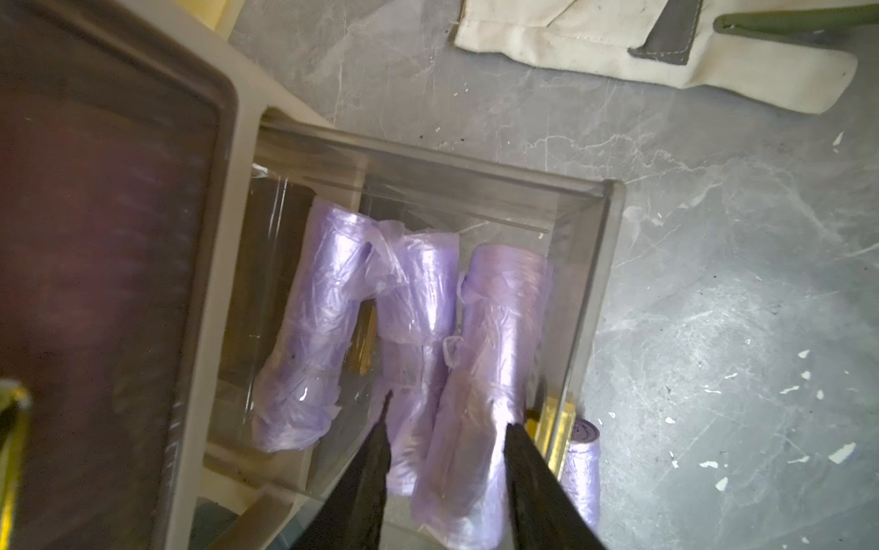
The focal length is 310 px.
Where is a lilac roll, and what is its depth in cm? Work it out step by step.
Pixel: (459, 499)
Opposite edges: (444, 390), (525, 405)
Size in pixels = sqrt((525 - 444)^2 + (405 - 390)^2) = 82 px
Actual size ≈ 3.0 cm
Depth = focal length * actual size / size in pixels = 310 * 3.0 / 82 = 11.3 cm
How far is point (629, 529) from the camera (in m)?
0.220
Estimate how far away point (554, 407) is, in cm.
10.3
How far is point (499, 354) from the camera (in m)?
0.113
